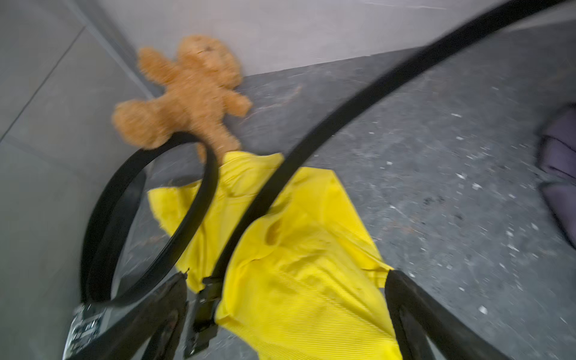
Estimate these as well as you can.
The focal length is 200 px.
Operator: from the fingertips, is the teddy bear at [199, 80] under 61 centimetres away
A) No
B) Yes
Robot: B
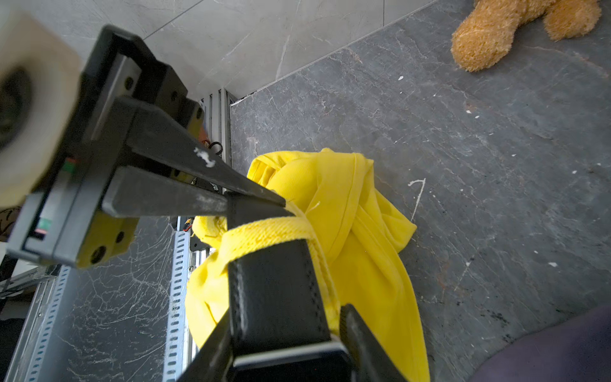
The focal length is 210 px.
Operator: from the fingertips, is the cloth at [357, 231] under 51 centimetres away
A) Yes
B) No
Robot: A
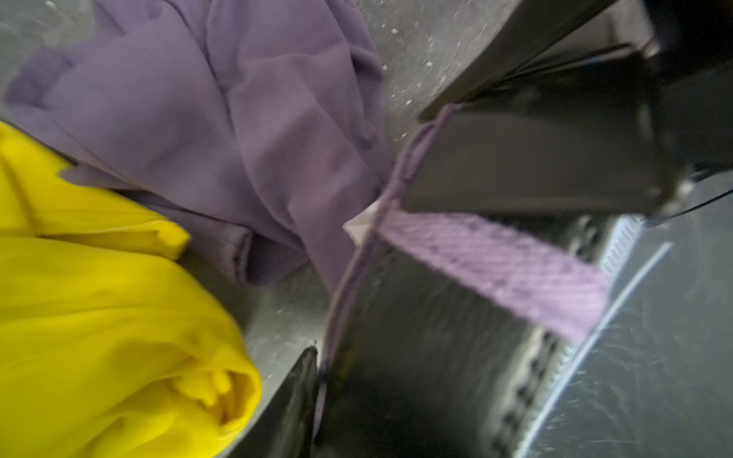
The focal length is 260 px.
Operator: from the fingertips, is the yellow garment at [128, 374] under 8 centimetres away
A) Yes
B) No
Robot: B
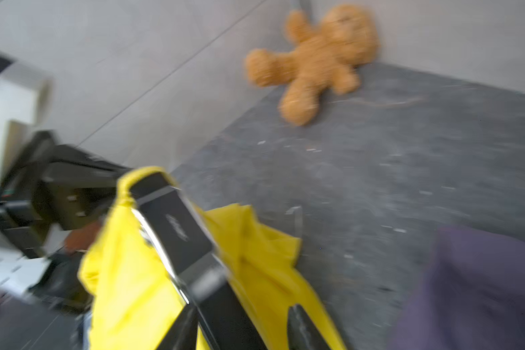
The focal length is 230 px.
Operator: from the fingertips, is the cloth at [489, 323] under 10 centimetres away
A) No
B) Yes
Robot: A
